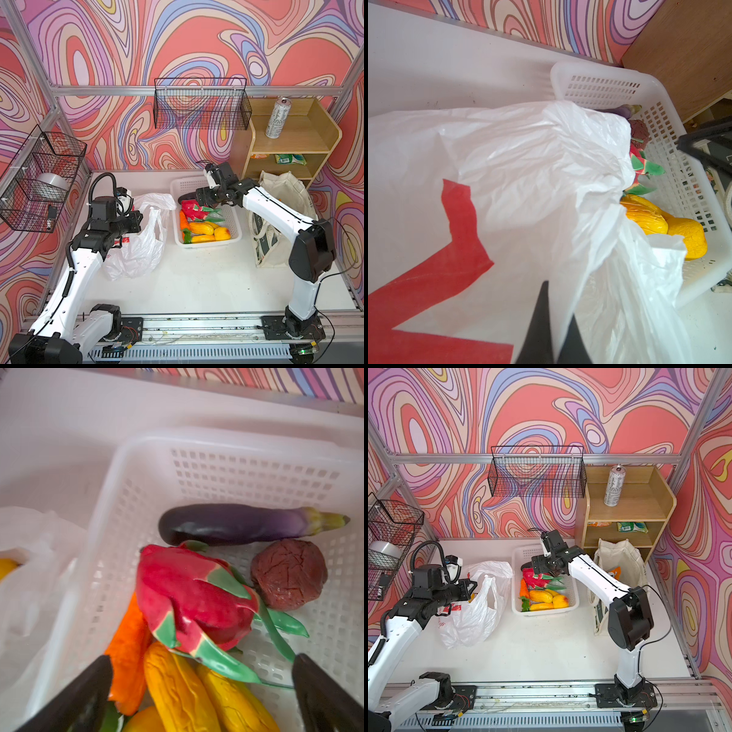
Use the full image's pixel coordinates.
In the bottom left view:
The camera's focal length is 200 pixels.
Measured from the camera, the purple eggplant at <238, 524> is 9 in away.
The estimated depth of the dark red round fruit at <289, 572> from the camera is 8 in.
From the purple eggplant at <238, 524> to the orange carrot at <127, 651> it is 7 in.
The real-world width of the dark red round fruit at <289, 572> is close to 3 in.
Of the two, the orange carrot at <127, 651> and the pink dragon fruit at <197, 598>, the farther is the orange carrot.
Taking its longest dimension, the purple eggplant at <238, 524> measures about 8 in.
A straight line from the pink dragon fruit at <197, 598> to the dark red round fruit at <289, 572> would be 4 in long.
